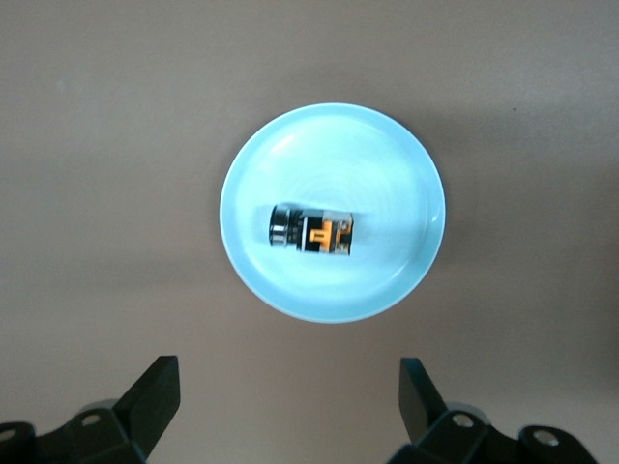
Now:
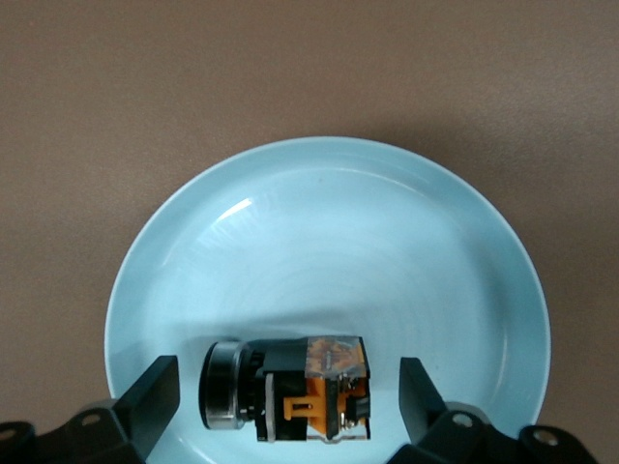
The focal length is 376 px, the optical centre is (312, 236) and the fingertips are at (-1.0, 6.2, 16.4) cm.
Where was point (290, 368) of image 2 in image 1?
[315, 216]
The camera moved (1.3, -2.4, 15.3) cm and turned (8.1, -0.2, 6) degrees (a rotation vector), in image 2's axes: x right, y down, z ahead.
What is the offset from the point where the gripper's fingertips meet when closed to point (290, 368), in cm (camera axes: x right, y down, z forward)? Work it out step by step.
In image 1: (315, 216)
Lens distortion: small
With the camera's turn undone = (315, 216) rotated by (-8.1, 0.2, -6) degrees = (317, 269)
Disparity in y = 269 - 368 = -99 px
Pixels from centre = 269 - 236 = 33 px
Depth = (focal length * move down - pixels from centre * move ahead) / disparity = (376 * (-2.4) - 33 * 15.3) / (-99) = (-902.4 - 504.9) / (-99) = -1407.3 / (-99) = 14.2 cm
Right of the camera = (x - centre x) * depth / focal length = (290 - 312) * 14.2 / 376 = -0.8 cm
Down from the camera = (y - centre y) * depth / focal length = (368 - 236) * 14.2 / 376 = 5.0 cm
From the fingertips = (right, down, depth) - fingertips = (-0.8, 5.0, 14.2) - (-1.0, 6.2, 16.4) = (0.2, -1.2, -2.2) cm
If I closed now, would that point be between the fingertips? maybe
